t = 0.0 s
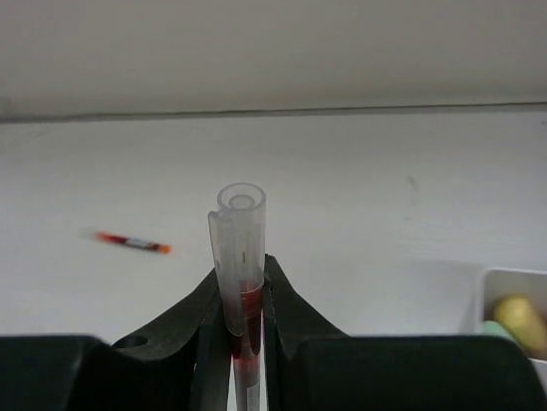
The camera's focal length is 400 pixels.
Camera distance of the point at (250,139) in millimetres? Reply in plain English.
The camera is 570mm from the point at (250,139).

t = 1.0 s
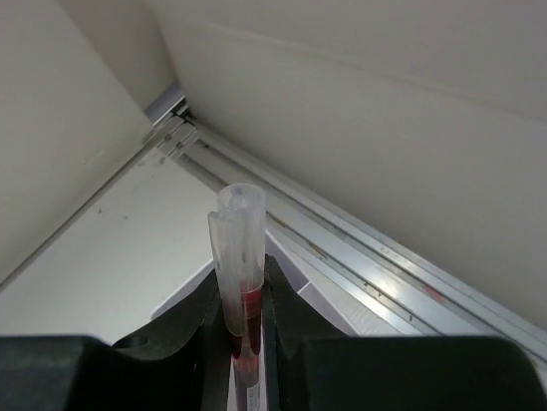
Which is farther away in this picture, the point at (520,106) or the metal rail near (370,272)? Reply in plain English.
Probably the metal rail near (370,272).

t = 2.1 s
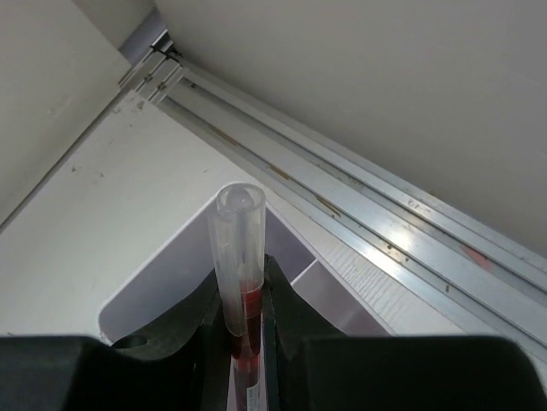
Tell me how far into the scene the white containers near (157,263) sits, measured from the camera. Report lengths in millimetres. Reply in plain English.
Roughly 178mm.

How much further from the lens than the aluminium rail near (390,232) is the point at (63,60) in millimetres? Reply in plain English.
The gap is 115mm.

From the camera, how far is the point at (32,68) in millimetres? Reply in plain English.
395mm from the camera.

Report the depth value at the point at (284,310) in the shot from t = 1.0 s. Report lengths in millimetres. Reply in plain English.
The depth is 91mm.

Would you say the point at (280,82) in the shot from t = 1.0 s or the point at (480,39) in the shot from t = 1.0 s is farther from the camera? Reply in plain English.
The point at (280,82) in the shot from t = 1.0 s, by depth.

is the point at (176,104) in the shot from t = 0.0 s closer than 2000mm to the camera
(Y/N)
Y.

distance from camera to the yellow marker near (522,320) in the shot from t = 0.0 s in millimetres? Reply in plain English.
Maybe 254mm.

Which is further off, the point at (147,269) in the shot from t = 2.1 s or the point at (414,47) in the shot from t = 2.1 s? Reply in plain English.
The point at (414,47) in the shot from t = 2.1 s is more distant.

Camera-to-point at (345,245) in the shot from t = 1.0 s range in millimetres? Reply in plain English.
Looks like 393mm.

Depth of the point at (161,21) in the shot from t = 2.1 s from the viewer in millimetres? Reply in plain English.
Approximately 492mm.

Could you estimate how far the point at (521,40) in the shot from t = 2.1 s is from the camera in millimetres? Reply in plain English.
Looks like 186mm.

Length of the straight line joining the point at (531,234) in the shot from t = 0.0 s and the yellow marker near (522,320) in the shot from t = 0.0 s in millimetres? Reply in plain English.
That's roughly 178mm.

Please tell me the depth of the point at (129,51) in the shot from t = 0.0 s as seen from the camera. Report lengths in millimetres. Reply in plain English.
Maybe 583mm.

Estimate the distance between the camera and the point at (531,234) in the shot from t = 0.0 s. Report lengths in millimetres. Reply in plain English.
Approximately 397mm.

